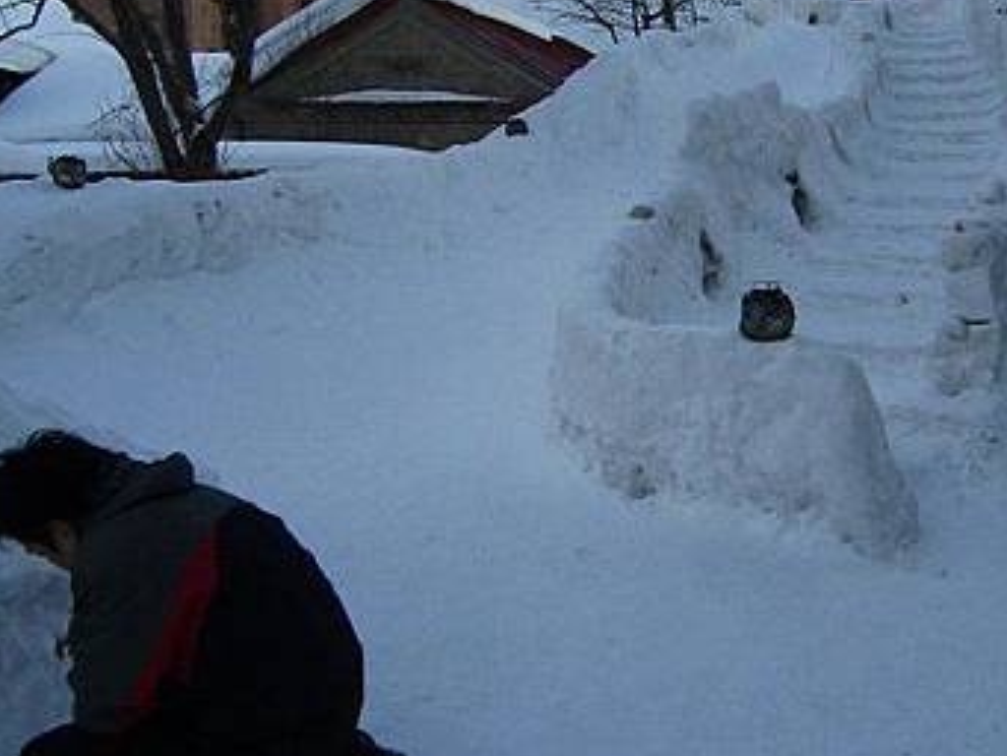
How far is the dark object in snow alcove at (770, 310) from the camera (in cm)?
520.3
